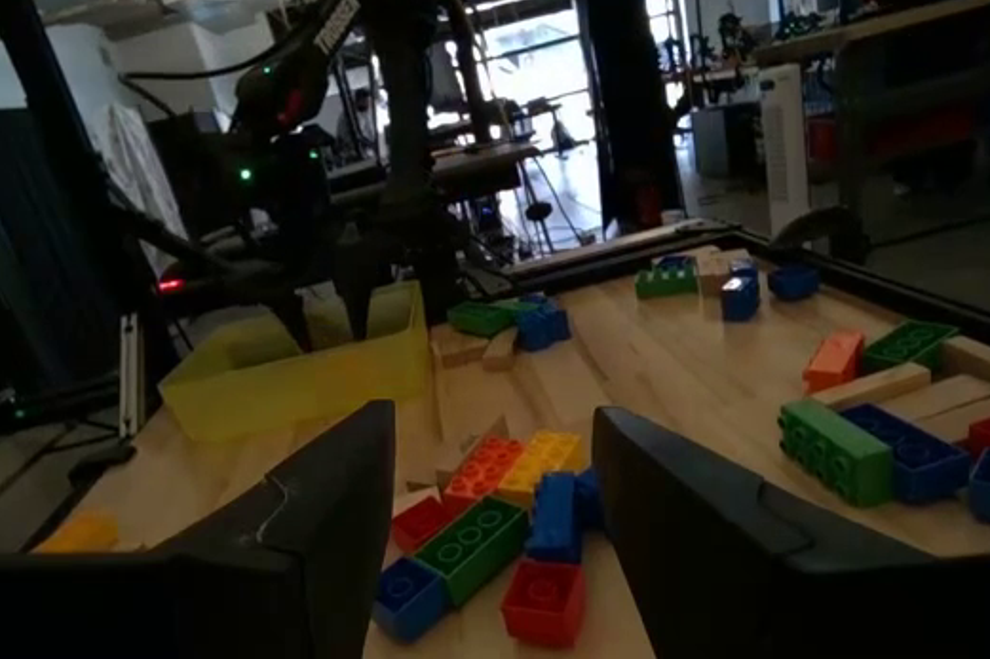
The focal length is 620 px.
From the camera's view, does putting your hand on the right side of the pale wooden block at pixel 886,384 and pushing move the pale wooden block at pixel 886,384 toward the green plate brick at pixel 472,547? yes
If the green plate brick at pixel 472,547 were knocked directly away from the pale wooden block at pixel 886,384, would it slide toward the right or left edge of the picture? left
